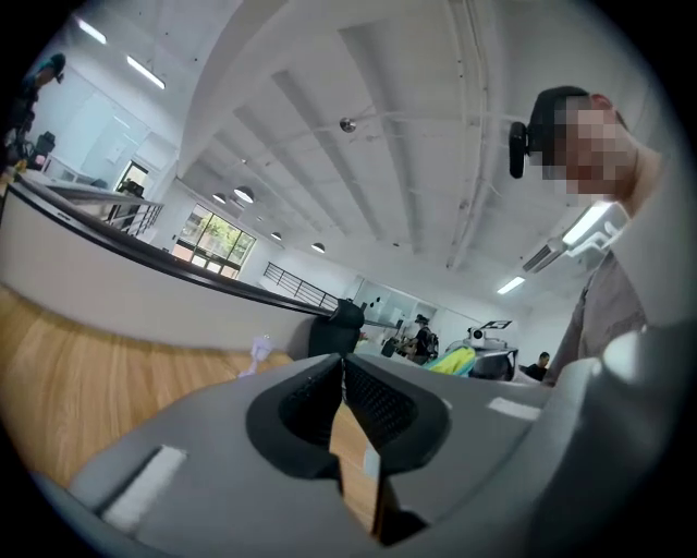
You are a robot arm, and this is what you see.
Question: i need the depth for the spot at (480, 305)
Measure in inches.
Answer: around 157.9 in

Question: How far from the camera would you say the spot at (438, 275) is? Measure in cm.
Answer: around 495.3 cm

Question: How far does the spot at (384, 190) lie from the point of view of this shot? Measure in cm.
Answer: around 355.9 cm

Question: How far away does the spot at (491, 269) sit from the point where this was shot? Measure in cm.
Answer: around 368.2 cm

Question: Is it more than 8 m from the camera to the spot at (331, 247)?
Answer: no

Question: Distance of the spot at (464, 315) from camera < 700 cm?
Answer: yes

